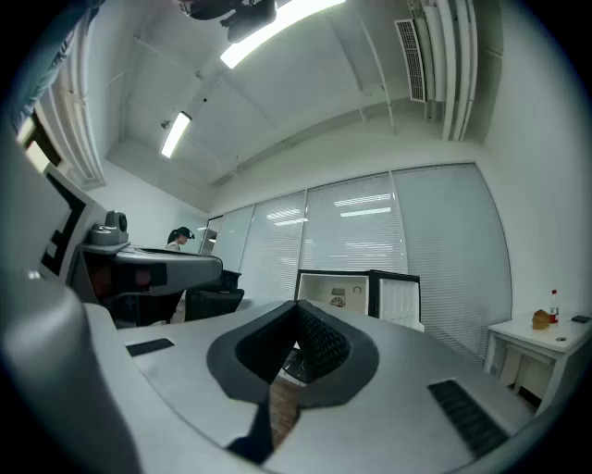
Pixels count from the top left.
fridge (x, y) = column 356, row 291
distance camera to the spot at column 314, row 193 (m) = 1.82
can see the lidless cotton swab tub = false
